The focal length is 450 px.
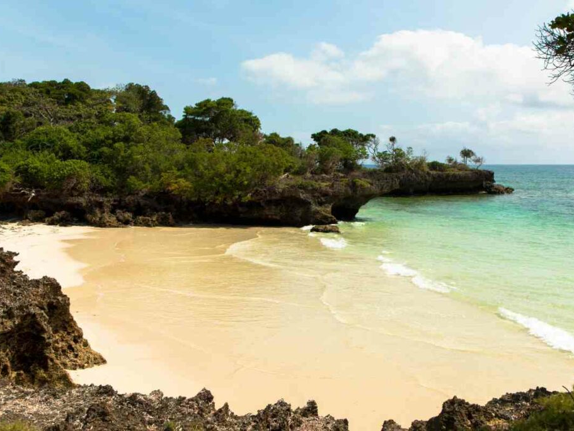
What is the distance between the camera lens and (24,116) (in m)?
39.9

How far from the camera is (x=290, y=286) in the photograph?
13.4m

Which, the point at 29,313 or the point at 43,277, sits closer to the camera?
the point at 29,313

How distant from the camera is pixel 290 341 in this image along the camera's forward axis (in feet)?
30.1

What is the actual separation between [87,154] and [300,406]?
2775cm

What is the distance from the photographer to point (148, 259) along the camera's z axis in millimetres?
16787

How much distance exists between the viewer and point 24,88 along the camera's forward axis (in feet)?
170

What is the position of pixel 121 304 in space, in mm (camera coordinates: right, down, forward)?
(-4153, 2236, 11222)

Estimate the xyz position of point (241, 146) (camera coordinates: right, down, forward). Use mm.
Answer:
(-3006, -4594, 29611)

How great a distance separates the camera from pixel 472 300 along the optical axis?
12.4 m

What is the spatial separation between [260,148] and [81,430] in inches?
977

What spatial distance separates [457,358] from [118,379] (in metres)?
6.14

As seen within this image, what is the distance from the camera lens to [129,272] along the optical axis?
48.1ft

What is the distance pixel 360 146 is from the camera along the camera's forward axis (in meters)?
46.9

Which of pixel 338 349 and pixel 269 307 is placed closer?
pixel 338 349

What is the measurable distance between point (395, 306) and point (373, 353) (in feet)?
10.4

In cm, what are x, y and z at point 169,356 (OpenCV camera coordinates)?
(-216, 261, 824)

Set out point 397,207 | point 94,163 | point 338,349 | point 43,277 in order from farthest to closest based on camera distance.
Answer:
point 397,207 → point 94,163 → point 338,349 → point 43,277

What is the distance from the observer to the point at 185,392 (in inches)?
271

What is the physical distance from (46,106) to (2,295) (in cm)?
4370

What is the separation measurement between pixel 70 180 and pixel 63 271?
1325 cm

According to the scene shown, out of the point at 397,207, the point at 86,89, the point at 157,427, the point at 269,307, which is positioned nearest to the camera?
the point at 157,427
